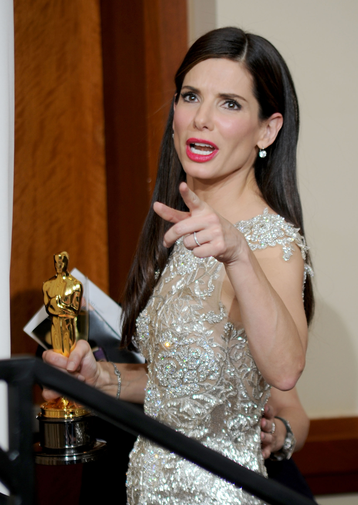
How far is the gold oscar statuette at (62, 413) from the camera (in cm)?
460.3
